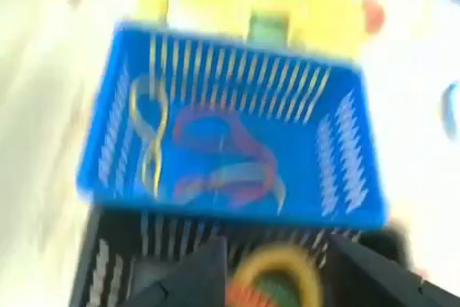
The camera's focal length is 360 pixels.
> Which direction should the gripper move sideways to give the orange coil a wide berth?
Right
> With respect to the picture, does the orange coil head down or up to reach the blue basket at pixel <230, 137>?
Up
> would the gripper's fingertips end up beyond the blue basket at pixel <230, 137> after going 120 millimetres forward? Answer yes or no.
No
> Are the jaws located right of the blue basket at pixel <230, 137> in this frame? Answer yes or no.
Yes
